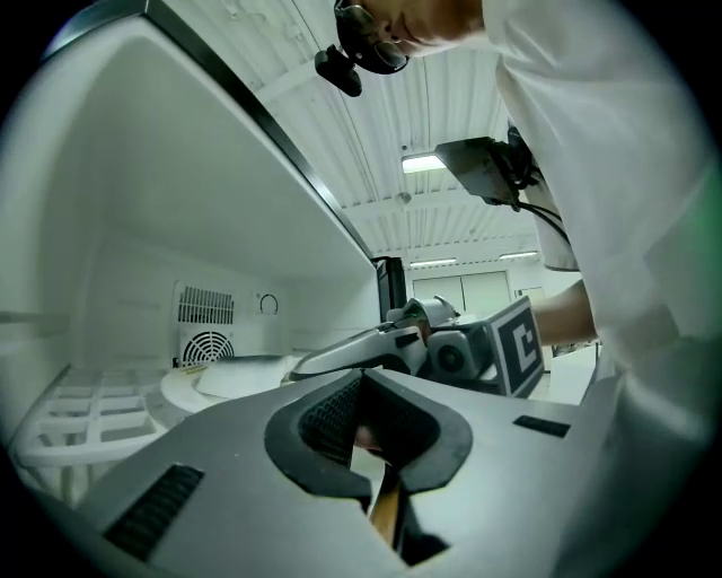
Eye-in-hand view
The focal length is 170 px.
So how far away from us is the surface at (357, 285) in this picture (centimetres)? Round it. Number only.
39
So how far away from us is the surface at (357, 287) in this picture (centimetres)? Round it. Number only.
39
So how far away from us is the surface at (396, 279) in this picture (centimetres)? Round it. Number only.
39
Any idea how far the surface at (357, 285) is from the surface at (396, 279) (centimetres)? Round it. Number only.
9
